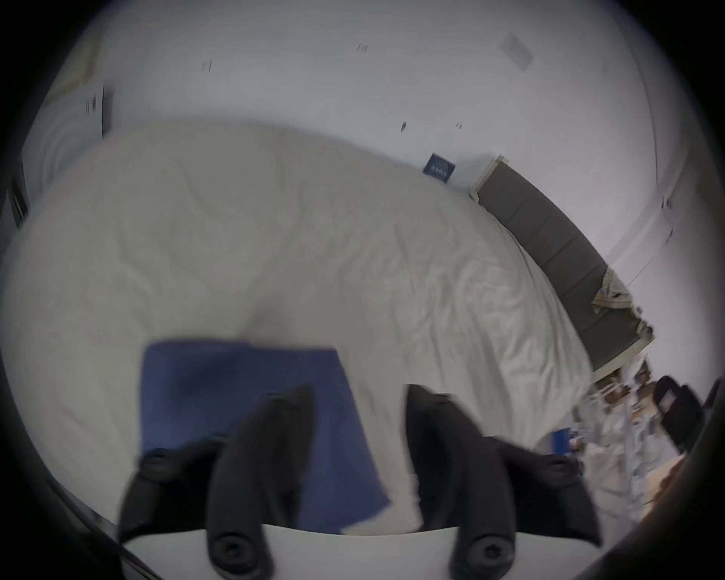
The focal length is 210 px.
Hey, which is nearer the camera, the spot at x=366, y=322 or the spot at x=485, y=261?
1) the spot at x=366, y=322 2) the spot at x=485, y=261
1
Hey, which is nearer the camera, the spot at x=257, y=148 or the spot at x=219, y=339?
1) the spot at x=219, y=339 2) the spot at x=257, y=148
1
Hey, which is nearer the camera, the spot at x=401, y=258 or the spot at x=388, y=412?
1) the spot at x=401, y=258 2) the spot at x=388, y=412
2
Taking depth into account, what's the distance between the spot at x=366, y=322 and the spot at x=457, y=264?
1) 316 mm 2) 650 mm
1
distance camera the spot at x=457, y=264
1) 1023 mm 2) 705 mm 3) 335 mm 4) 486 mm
4
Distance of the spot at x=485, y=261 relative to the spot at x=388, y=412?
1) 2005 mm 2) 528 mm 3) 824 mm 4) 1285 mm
2
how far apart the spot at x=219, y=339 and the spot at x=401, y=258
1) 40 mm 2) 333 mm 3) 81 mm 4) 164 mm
2
